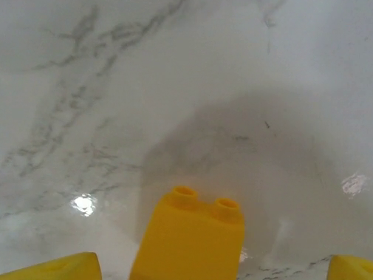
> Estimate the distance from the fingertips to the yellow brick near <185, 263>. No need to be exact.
roughly 1 cm
